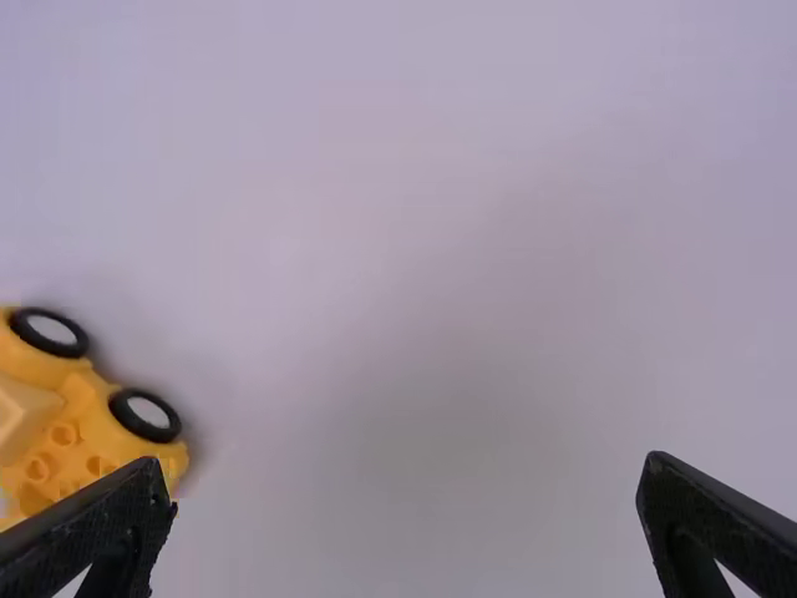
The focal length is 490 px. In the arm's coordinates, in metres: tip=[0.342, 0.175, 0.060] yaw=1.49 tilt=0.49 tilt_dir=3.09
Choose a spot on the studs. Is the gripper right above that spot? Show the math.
Studs: pixel (64, 432)
Going straight down, the gripper lands at: (409, 403)
Gap right in the picture ≈ -0.124 m
Gap up in the picture ≈ -0.006 m
Picture right, in the arm's axes = (cos(yaw), sin(yaw)) = (cos(1.49), sin(1.49)) = (0.081, 0.997)
Picture up, in the arm's axes = (-sin(yaw), cos(yaw)) = (-0.997, 0.081)
Move = gap right · picture right + gap up · picture up = -0.124 · (0.081, 0.997) + (-0.006) · (-0.997, 0.081) = (-0.004, -0.124) m
Target = tip + move = (0.342, 0.175) + (-0.004, -0.124) = (0.338, 0.051) m
Distance to move = √((-0.004)² + (-0.124)²) = 0.124 m
Lined up (within 0.02 m)? 0.124 ≥ 0.02, so no
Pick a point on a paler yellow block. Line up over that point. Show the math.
Paler yellow block: pixel (19, 425)
Going straight down, the gripper lands at: (409, 403)
Gap right in the picture ≈ -0.126 m
Gap up in the picture ≈ 0.000 m
Picture right, in the arm's axes = (cos(yaw), sin(yaw)) = (cos(1.49), sin(1.49)) = (0.081, 0.997)
Picture up, in the arm's axes = (-sin(yaw), cos(yaw)) = (-0.997, 0.081)
Move = gap right · picture right + gap up · picture up = -0.126 · (0.081, 0.997) + 0.000 · (-0.997, 0.081) = (-0.010, -0.126) m
Target = tip + move = (0.342, 0.175) + (-0.010, -0.126) = (0.332, 0.049) m
Distance to move = √((-0.010)² + (-0.126)²) = 0.126 m
Lined up before the move (within 0.02 m)? 0.126 ≥ 0.02, so no
